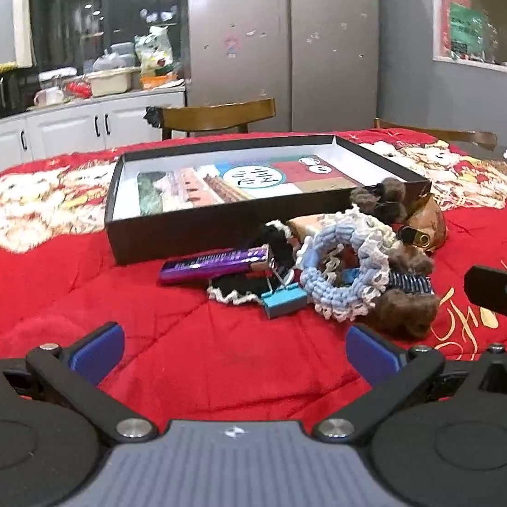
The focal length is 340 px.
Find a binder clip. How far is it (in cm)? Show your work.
Location: (284, 302)
Endpoints: (261, 298), (298, 284)
Size in pixels = sqrt((298 - 261)^2 + (298 - 284)^2) = 40 px
Actual size ≈ 2.6 cm
Distance = focal length * actual size / size in pixels = 340 * 2.6 / 40 = 22.1 cm
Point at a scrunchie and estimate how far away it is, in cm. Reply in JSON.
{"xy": [346, 270], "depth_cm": 21.9}
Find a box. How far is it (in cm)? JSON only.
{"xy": [191, 233], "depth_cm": 27.2}
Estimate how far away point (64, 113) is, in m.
1.582
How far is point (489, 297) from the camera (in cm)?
12.6
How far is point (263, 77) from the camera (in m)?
1.375
